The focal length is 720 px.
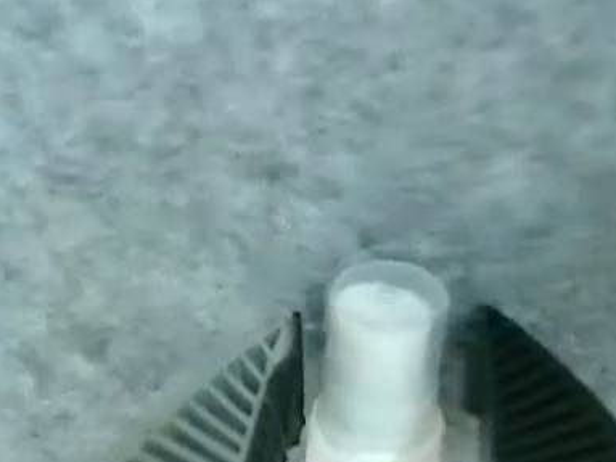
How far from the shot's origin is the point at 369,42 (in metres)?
0.10

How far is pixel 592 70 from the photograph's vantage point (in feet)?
0.30

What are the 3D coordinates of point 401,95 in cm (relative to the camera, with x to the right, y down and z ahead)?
(1.3, -1.8, 9.8)

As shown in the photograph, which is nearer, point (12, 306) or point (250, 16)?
point (250, 16)

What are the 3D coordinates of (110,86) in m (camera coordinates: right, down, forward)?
(-0.027, -0.020, 0.103)

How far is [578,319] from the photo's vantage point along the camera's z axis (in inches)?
4.38

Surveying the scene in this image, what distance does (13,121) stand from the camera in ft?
0.35

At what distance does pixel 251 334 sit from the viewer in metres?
0.12

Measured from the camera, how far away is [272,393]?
10.5 cm

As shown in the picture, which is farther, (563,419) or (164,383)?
(164,383)

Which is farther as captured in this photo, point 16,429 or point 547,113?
point 16,429

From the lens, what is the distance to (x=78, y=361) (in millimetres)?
128

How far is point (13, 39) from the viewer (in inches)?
4.00

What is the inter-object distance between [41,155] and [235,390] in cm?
4.4

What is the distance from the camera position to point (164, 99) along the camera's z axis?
4.05 inches

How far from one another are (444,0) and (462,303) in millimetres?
46

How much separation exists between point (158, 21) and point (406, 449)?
0.239 feet

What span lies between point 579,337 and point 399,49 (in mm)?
55

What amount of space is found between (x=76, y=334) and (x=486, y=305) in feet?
0.22

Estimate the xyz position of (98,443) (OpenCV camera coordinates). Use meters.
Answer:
(-0.038, 0.039, 0.137)

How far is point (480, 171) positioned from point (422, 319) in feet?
0.08
